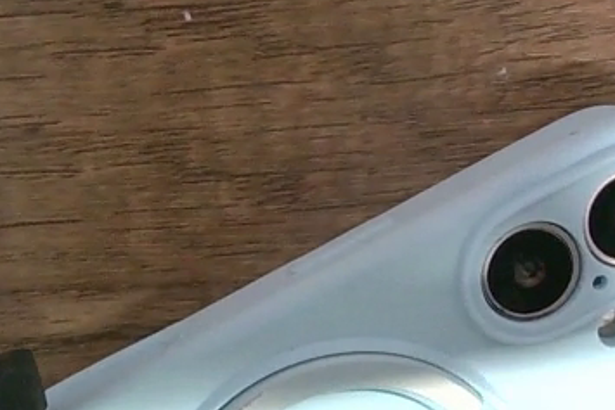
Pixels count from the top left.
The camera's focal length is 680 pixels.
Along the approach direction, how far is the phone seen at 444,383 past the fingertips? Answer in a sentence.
In the pointing direction, the distance still to close between the jaws and the phone seen at 444,383 is 0.007 metres.
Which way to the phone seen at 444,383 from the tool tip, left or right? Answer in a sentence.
The phone seen at 444,383 lies to the gripper's right.
